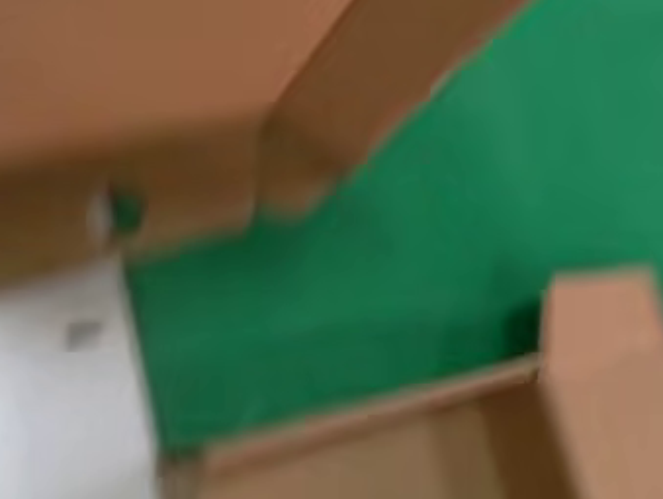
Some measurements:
(1) Is the surface at [253, 341] out past 10 cm from the camera?
(A) Yes (B) No
Solution: A
(2) Estimate, in the real 3D scene, the distance from the surface at [124, 370] to the surface at [161, 8].
(A) 15.3 cm (B) 33.1 cm
Solution: A
(3) How far is the surface at [124, 61] to the surface at [8, 210]?
(A) 4.9 cm (B) 8.8 cm
Solution: B
(4) From the camera's point of view, which is nearer: the surface at [452, 151] or the surface at [124, 370]?
(A) the surface at [124, 370] (B) the surface at [452, 151]
Solution: A
(5) Next: the surface at [208, 488] or the surface at [161, 8], which is closer to the camera?
(A) the surface at [208, 488] (B) the surface at [161, 8]
Solution: B
